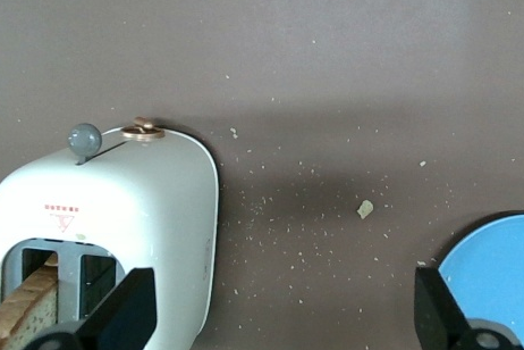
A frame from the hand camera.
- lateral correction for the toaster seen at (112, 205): left
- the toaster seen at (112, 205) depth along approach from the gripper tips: 13.1 centimetres
